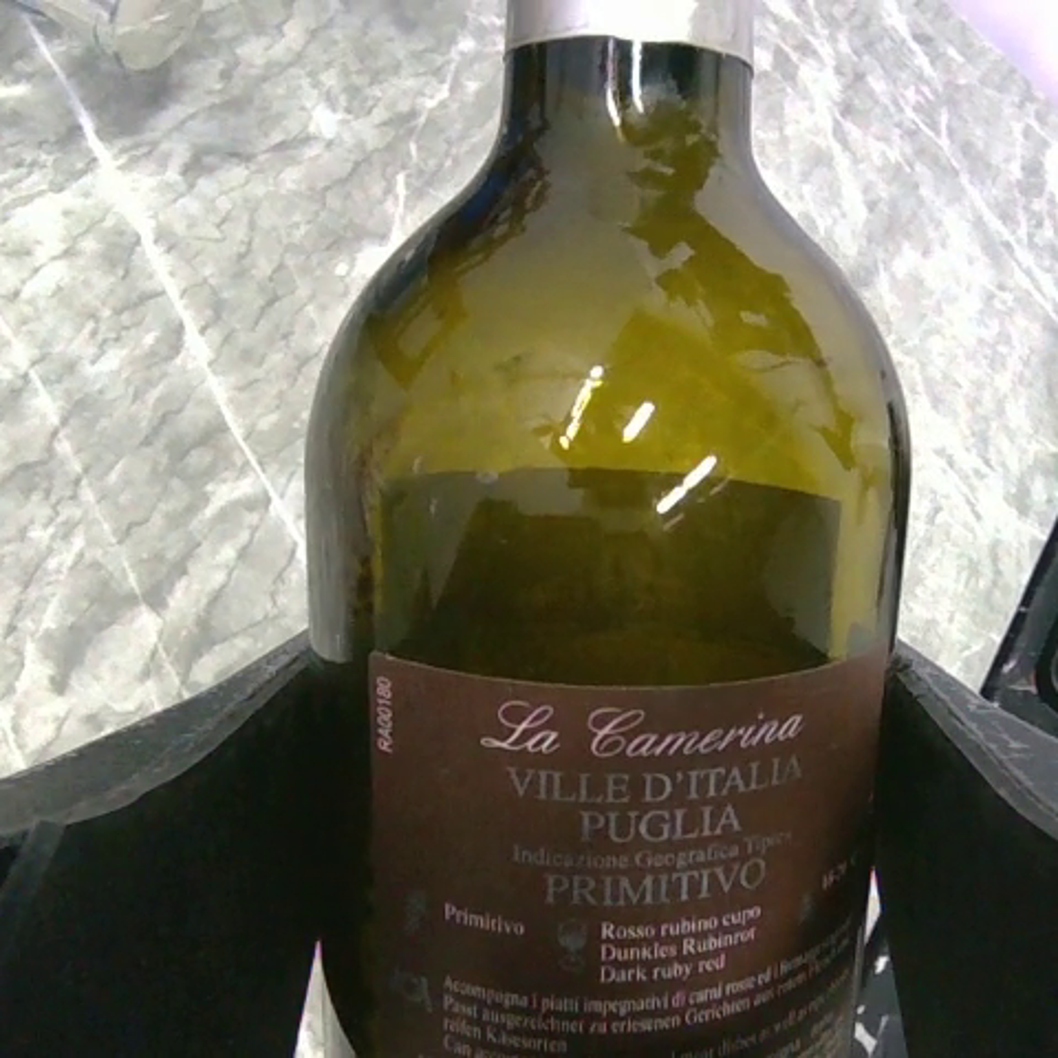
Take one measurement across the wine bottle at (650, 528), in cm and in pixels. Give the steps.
Actual span ≈ 6.6 cm
Endpoints: (309, 528), (902, 528)
Span in pixels = 902 − 309 = 593 px
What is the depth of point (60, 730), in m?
0.216
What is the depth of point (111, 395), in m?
0.249
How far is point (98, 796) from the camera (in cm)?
7.9
